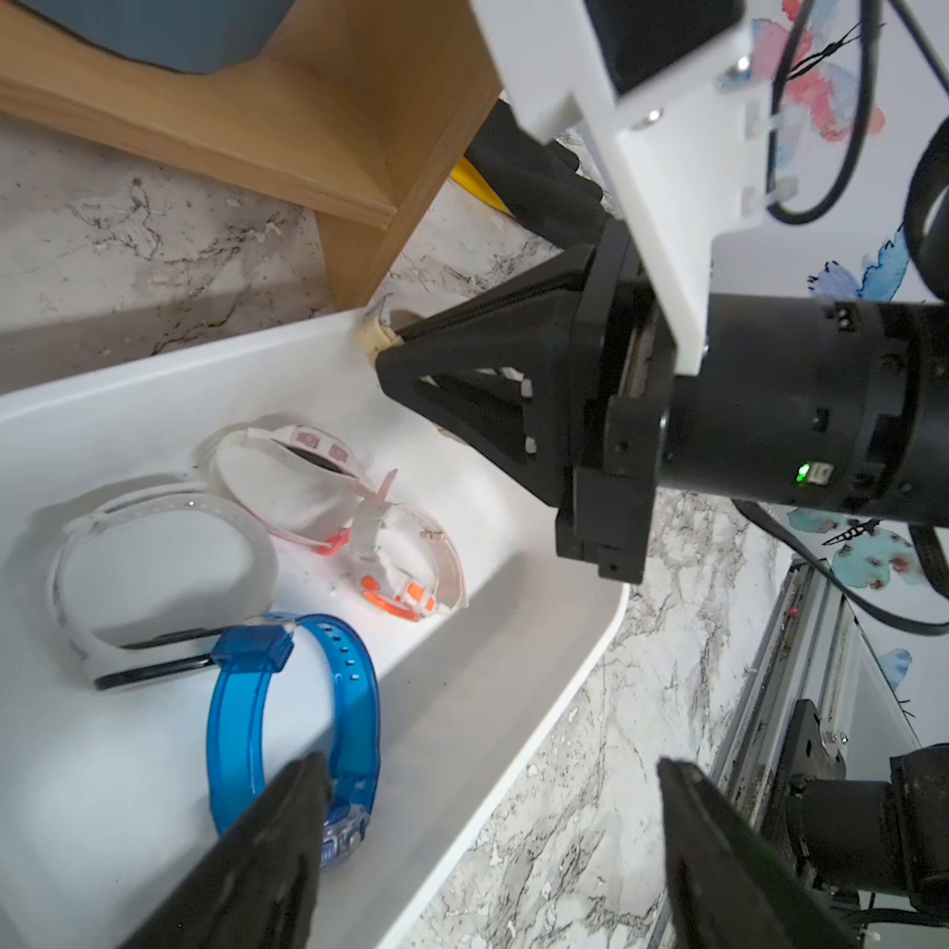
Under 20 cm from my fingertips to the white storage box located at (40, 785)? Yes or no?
yes

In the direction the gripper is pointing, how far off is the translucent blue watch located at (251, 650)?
About 2.5 in.

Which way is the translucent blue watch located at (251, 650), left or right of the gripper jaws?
Left, as far as I can tell.

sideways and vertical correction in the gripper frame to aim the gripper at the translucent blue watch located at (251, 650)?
Go 2.9 in to the left and 1.2 in down.

